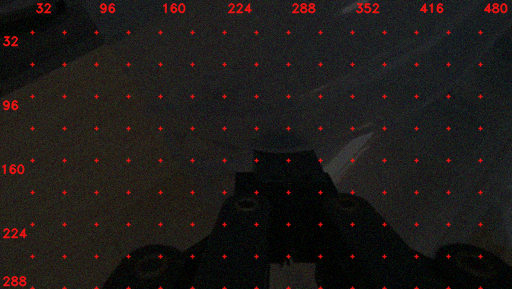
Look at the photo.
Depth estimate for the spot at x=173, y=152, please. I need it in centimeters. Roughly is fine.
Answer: 32 cm.
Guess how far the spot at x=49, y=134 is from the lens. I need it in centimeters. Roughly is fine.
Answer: 34 cm.
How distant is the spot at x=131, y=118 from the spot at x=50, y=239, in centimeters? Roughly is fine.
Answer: 15 cm.
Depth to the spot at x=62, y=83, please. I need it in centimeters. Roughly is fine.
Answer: 39 cm.
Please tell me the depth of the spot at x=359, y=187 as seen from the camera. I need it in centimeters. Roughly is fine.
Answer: 29 cm.
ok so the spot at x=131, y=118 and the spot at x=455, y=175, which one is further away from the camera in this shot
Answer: The spot at x=131, y=118.
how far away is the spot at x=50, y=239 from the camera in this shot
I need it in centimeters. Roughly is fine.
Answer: 27 cm.
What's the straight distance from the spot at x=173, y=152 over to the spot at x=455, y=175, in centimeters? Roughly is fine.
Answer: 28 cm.
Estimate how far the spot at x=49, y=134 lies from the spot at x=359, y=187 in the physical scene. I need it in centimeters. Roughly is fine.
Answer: 35 cm.
